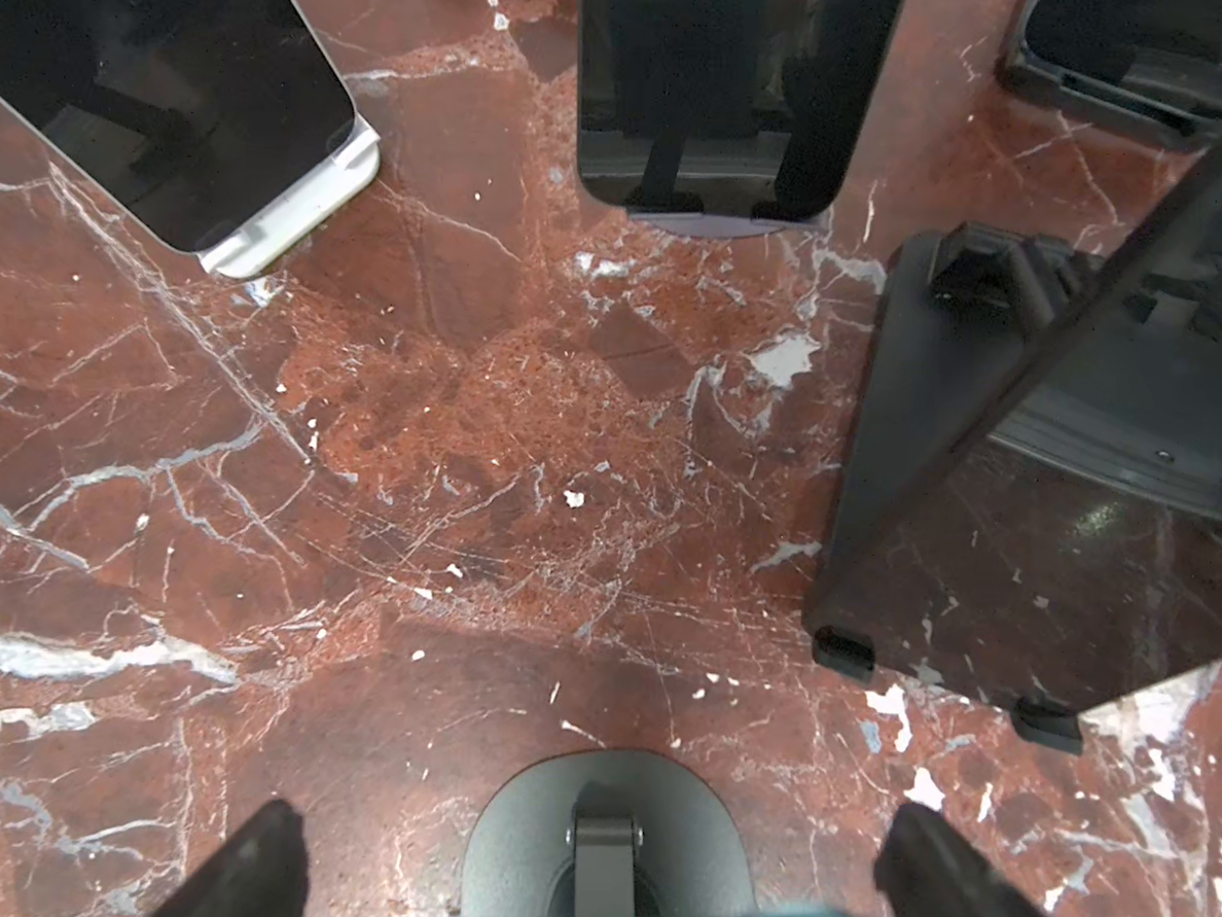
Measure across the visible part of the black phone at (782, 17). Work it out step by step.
Real size ≈ 7.0 cm
Opposite edges: (582, 16), (895, 19)
Apparent size = √((895 − 582)² + (19 − 16)²) = 313 px
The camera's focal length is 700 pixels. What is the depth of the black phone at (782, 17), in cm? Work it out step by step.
Depth = focal length × real size / apparent size = 700 × 7.0 / 313 = 15.7 cm
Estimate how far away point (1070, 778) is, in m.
0.197
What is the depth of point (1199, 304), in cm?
8.7
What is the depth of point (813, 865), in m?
0.196
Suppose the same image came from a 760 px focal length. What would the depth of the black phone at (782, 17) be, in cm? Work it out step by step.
Depth = focal length × real size / apparent size = 760 × 7.0 / 313 = 17.0 cm
